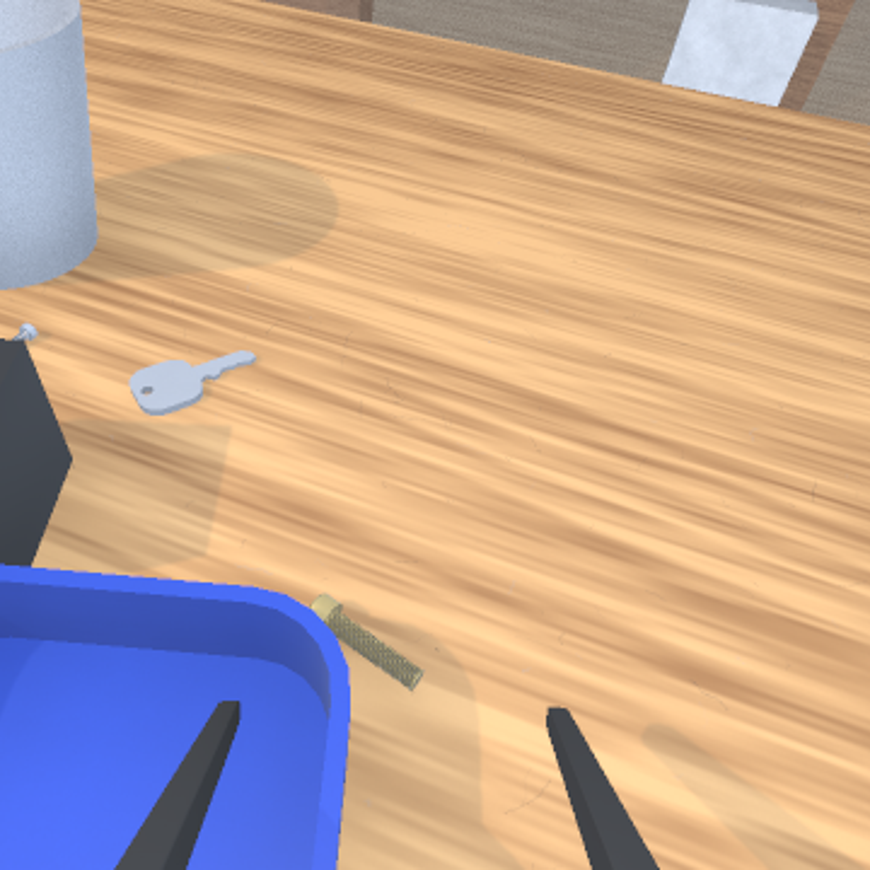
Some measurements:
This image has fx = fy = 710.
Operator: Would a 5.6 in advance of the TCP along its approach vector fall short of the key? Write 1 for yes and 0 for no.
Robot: 0
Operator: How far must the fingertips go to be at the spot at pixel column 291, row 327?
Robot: 6.3 in
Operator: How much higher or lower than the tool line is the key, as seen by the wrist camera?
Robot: 2.2 in up
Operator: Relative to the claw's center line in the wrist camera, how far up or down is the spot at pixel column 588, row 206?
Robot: 5.0 in up
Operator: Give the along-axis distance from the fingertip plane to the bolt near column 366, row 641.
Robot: 1.3 in
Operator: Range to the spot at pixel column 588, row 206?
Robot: 13.2 in
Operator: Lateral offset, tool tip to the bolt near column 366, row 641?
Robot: 0.3 in left
